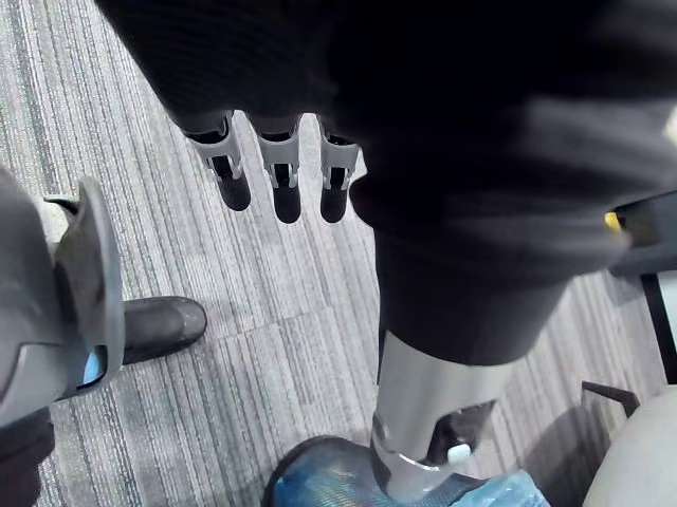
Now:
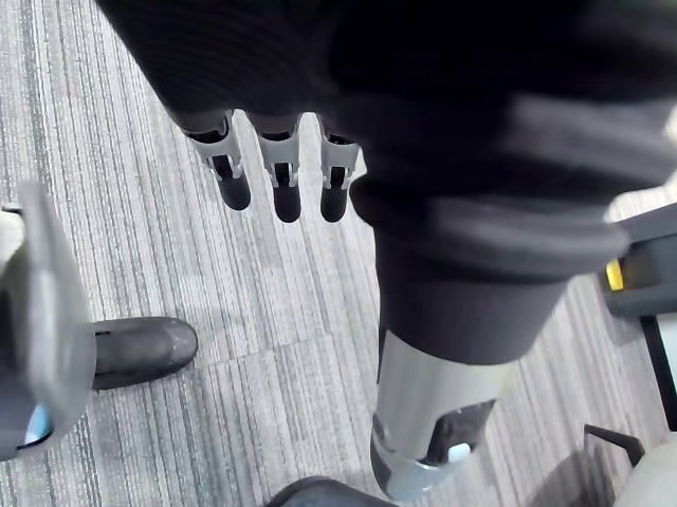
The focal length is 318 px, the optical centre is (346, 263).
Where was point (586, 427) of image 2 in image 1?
[583, 384]
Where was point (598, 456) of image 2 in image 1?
[595, 411]
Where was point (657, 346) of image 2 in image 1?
[657, 304]
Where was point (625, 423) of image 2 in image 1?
[623, 378]
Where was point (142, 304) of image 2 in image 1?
[151, 285]
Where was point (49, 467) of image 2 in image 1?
[81, 435]
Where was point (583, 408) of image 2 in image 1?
[581, 365]
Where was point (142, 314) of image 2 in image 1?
[152, 294]
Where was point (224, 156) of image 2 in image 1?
on the gripper
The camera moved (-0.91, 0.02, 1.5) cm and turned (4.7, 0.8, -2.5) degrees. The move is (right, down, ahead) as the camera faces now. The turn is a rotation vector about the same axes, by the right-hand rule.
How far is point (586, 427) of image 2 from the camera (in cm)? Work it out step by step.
In image 1: (583, 384)
Lens distortion: small
With the camera's turn undone = (583, 384) rotated by (-4.7, -0.8, 2.5) degrees = (579, 424)
Parallax in x = 579 - 586 = -7 px, too small to triangulate
Depth: about 77.2 cm
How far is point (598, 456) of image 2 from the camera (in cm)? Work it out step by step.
In image 1: (595, 411)
Lens distortion: small
With the camera's turn undone = (595, 411) rotated by (-4.7, -0.8, 2.5) degrees = (591, 453)
Parallax in x = 591 - 598 = -7 px, too small to triangulate
Depth: about 77.4 cm
